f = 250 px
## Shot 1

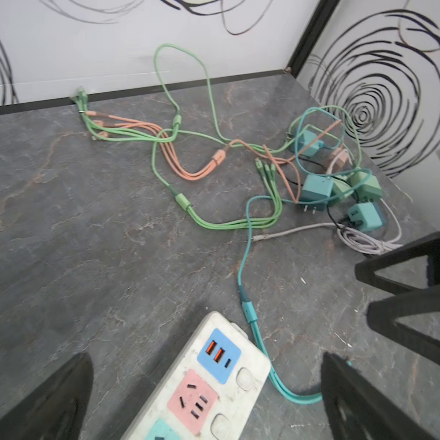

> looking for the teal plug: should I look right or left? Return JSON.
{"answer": "right"}
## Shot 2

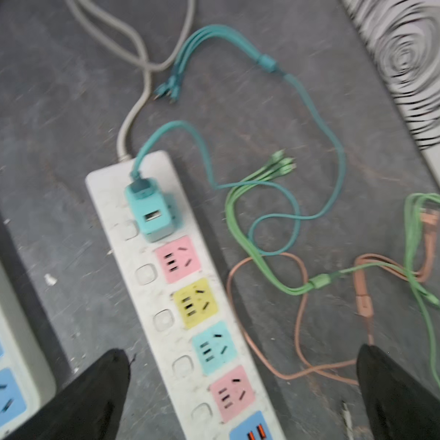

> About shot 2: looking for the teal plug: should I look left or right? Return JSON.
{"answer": "left"}
